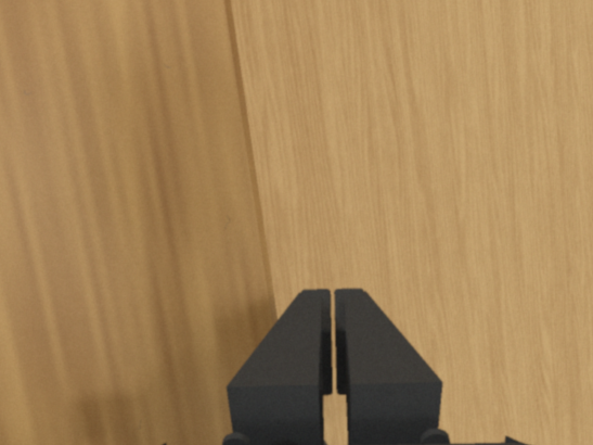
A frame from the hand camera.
The actual distance between the spot at pixel (x=426, y=103) and the spot at pixel (x=346, y=191) is close to 7.7 inches.
Taking depth into account, the spot at pixel (x=401, y=135) and the spot at pixel (x=568, y=206) are 14.0 inches apart.
The straight-line distance between the spot at pixel (x=252, y=12) and the spot at pixel (x=471, y=266) is 21.3 inches.
The extra depth of the spot at pixel (x=568, y=206) over the spot at pixel (x=252, y=12) is 6.9 inches.
The spot at pixel (x=401, y=135) has a depth from the camera of 35.1 inches.
Of the pair the spot at pixel (x=9, y=85) and the spot at pixel (x=471, y=266), the one farther out is the spot at pixel (x=471, y=266).
